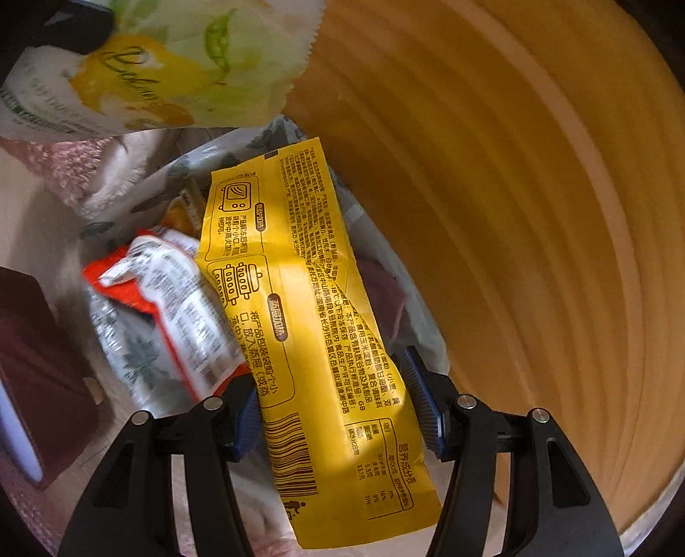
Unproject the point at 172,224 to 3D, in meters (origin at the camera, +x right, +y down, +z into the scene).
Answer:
(-0.135, -0.048, 0.178)

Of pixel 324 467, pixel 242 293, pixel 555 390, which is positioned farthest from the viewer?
pixel 555 390

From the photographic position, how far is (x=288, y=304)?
0.103 m

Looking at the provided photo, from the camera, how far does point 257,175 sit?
5.82 inches

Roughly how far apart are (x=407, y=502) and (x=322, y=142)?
228 mm

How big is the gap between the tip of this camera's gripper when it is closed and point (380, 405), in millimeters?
41

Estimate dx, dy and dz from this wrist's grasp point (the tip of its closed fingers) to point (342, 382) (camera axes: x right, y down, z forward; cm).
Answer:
(0.0, 0.0, -3.5)

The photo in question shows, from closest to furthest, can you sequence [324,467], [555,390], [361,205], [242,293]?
[324,467]
[242,293]
[555,390]
[361,205]

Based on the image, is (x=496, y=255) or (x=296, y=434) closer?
(x=296, y=434)

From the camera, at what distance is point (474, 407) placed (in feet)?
0.226

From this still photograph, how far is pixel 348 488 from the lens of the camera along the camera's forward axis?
0.247 feet

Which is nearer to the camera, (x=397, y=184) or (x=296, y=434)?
(x=296, y=434)

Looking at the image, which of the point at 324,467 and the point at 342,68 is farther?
the point at 342,68

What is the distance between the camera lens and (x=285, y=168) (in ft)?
0.481

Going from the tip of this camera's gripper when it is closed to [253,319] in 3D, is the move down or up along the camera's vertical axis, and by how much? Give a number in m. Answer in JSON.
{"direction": "up", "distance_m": 0.023}

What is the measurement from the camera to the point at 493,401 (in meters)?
0.206

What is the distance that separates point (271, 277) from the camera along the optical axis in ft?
0.348

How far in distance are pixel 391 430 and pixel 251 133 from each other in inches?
8.86

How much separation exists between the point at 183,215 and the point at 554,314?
0.841ft

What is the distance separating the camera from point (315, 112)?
168 mm

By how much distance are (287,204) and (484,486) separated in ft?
0.481

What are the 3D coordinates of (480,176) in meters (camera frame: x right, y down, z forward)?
(0.064, -0.049, 0.101)

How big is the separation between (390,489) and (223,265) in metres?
0.114

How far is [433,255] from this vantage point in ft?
0.551

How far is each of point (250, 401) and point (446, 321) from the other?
0.552 ft

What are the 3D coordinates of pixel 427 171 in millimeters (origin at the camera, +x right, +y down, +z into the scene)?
(46, -60, 127)

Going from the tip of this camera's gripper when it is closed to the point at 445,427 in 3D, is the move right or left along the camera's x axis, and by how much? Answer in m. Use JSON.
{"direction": "right", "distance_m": 0.030}
